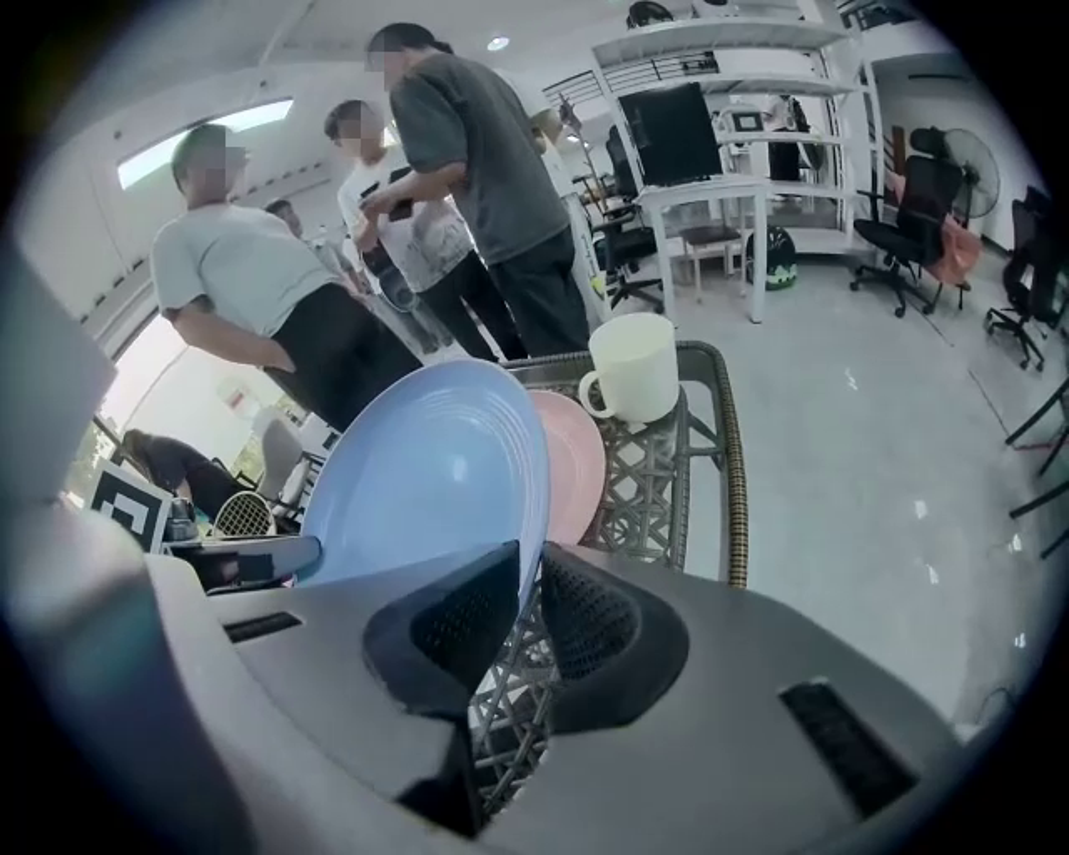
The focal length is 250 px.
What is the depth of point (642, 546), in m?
0.198
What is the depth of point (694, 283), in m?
1.489
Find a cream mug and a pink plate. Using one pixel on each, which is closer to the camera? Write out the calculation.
Cream mug: at (635, 368), depth ~ 21.1 cm
Pink plate: at (572, 466), depth ~ 25.1 cm
Depths: 21.1 < 25.1
Closer: cream mug
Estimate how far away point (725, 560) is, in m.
0.156
